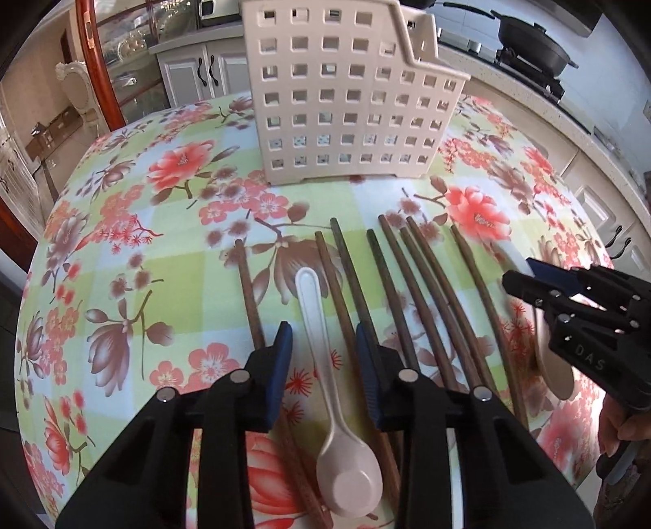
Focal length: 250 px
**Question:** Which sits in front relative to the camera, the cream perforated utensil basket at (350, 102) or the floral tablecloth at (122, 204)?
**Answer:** the cream perforated utensil basket

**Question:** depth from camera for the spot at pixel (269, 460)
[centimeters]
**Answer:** 10.2 cm

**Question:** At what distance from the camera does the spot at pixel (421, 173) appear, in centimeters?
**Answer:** 20.2 cm

